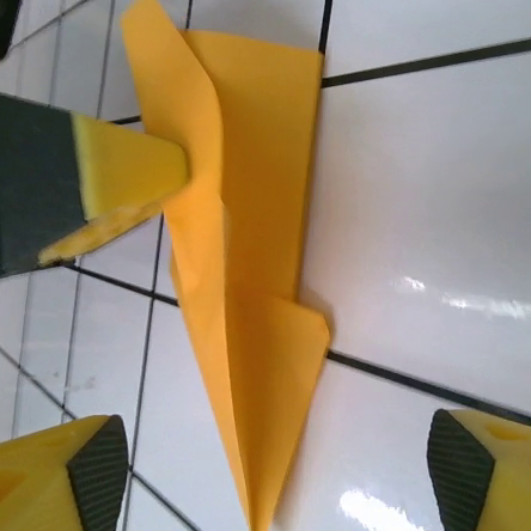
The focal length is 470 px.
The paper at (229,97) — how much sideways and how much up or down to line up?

1.7 cm left; 4.9 cm up

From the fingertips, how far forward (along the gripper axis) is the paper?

About 11.7 cm

